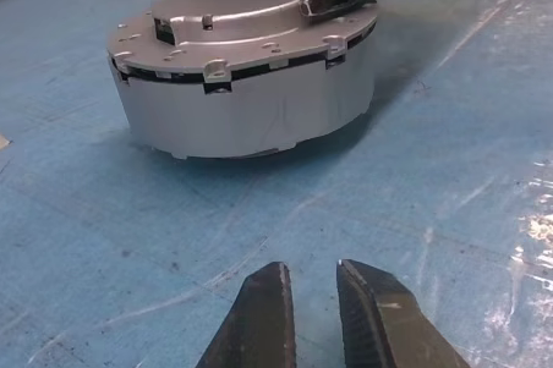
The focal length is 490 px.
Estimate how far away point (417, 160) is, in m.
0.162
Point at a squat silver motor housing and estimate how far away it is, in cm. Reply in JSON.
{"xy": [225, 73], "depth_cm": 13.4}
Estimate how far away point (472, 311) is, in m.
0.111
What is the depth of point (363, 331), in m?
0.080
